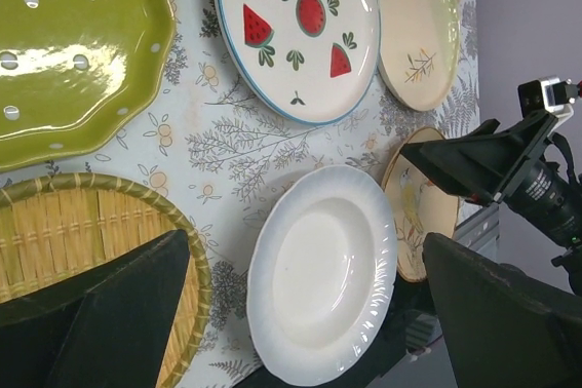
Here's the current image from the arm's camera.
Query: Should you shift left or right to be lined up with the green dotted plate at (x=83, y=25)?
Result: left
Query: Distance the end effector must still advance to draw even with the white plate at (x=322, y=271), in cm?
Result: about 12.3 centimeters
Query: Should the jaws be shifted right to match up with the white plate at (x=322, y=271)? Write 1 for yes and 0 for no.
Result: 1
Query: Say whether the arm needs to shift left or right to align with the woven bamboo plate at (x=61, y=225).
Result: left
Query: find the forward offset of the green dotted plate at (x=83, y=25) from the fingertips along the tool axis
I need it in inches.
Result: about 6.0 inches
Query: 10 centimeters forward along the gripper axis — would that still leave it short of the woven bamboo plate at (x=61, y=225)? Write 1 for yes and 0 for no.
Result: 0
